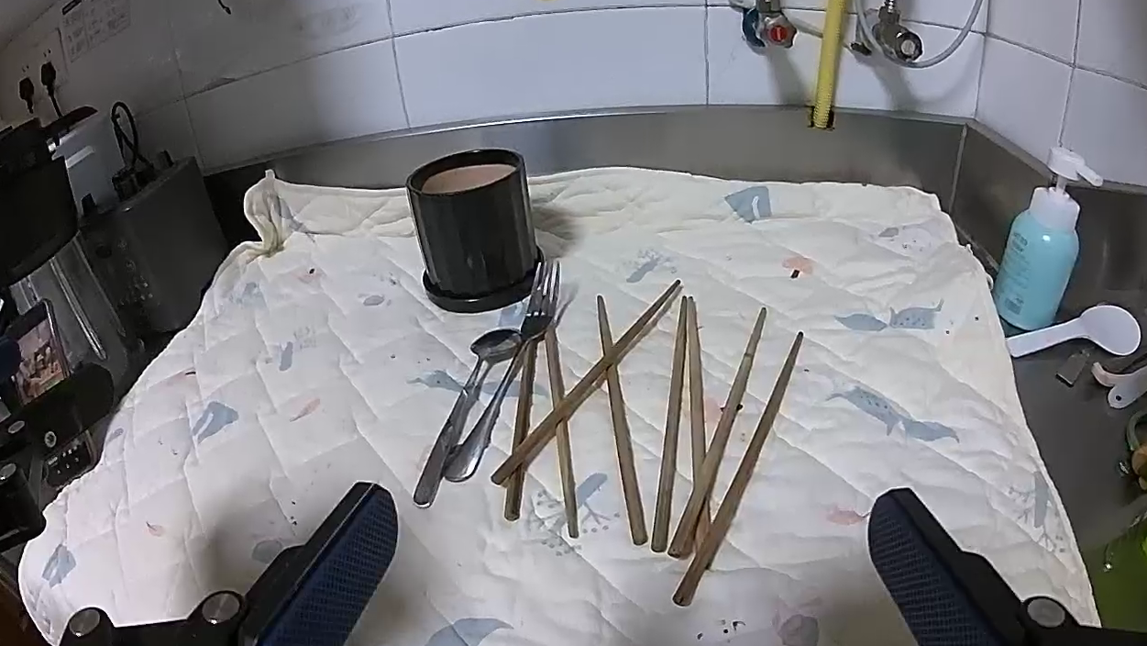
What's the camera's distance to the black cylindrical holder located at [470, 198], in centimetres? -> About 42.0 centimetres.
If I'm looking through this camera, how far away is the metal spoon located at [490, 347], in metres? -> About 0.429 metres.
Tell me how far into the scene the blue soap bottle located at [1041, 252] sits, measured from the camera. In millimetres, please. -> About 384 millimetres.
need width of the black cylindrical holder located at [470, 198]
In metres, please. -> About 0.099 metres.
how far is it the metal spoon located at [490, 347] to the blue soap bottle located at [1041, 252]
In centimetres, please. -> About 46.6 centimetres.
